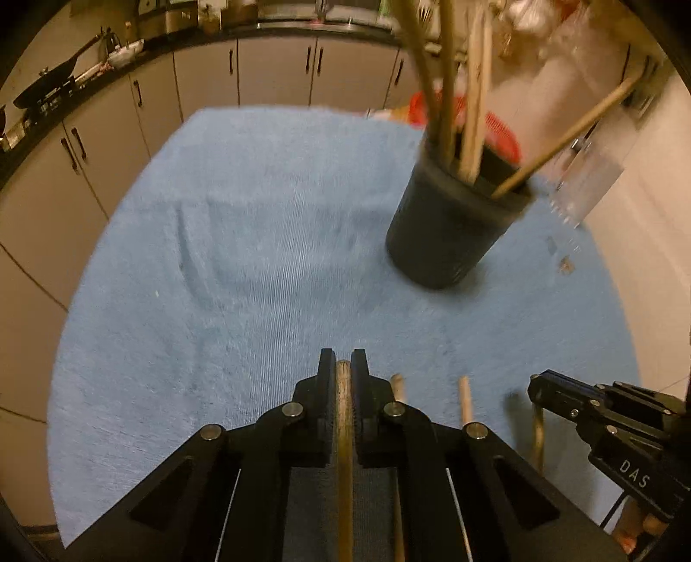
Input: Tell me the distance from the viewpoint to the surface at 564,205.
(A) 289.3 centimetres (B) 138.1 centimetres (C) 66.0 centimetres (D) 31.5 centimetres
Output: (D)
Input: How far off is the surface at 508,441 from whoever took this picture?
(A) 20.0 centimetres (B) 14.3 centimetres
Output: (B)
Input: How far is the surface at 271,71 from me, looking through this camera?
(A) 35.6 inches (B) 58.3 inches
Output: (A)
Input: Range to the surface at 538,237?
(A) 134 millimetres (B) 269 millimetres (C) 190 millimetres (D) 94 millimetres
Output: (B)
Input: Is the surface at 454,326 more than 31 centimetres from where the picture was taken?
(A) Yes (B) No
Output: (B)
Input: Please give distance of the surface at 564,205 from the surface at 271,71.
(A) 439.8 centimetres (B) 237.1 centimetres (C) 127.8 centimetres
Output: (C)
